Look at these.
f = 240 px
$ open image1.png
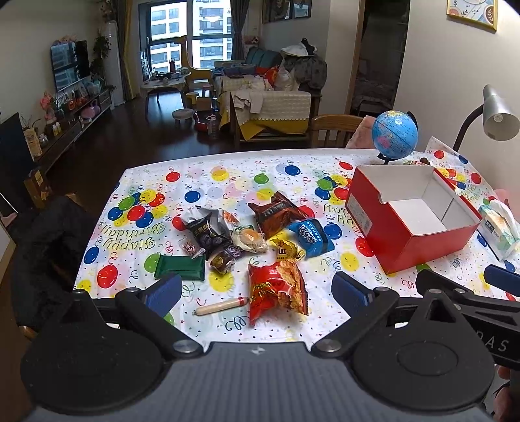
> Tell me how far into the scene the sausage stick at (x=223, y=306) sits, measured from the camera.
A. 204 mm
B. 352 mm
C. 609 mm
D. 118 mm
B
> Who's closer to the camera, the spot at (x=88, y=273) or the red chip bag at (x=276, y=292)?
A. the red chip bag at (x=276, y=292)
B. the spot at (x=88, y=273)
A
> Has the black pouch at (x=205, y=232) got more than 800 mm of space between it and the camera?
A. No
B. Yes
A
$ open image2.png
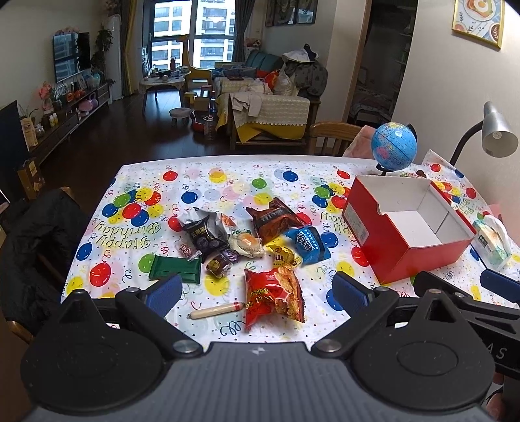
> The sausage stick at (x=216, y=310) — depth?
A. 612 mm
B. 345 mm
B
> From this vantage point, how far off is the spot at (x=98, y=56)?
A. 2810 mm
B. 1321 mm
A
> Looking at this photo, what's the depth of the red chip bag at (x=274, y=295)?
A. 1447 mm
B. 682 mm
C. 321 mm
C
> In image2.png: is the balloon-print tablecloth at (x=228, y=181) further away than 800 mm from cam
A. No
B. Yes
A
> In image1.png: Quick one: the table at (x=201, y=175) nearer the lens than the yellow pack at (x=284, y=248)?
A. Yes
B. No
B
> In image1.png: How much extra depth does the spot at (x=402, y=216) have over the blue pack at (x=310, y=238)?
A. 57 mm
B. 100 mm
B
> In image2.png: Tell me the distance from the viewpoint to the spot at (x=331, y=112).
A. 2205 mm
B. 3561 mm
A
